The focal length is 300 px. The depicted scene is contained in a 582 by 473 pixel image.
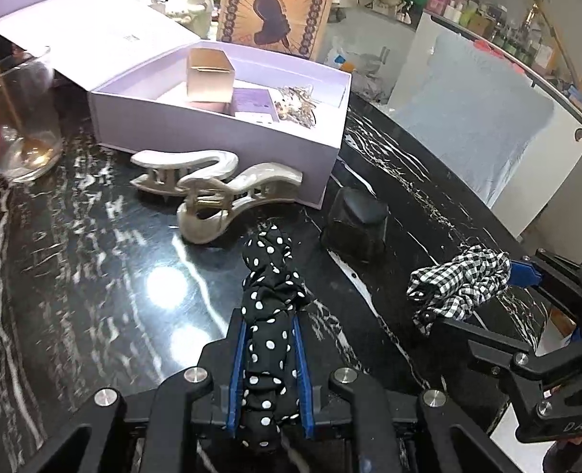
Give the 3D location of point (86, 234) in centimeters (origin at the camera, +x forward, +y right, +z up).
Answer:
(17.1, -14.2, 0.2)

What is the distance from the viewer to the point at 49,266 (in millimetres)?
147

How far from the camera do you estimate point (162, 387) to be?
0.068 m

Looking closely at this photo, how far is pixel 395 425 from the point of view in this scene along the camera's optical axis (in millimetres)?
65

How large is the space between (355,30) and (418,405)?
8.350ft

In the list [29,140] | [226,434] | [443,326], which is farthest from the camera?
[29,140]

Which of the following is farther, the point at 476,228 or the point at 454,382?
the point at 476,228

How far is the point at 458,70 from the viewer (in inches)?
27.31

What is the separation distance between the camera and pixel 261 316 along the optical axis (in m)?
0.105

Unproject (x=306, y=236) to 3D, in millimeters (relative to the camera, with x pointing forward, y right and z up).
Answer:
(216, 11, 0)

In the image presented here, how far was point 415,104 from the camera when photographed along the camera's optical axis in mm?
800

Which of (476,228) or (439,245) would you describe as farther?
(476,228)

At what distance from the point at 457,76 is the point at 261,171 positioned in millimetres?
859

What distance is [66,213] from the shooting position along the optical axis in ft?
0.579

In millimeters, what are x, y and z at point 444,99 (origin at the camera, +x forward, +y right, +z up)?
(740, 475, 415)

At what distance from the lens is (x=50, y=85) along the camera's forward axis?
0.160 meters

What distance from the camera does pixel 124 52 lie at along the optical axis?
0.766 ft

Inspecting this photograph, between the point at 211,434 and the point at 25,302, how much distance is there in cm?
16.0

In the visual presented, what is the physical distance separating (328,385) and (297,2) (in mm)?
440

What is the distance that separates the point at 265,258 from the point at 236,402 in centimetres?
6.7

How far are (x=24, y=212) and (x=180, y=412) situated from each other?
225mm

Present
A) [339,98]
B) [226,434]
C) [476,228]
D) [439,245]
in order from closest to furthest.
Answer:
[226,434], [439,245], [476,228], [339,98]

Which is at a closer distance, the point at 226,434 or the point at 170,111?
the point at 226,434
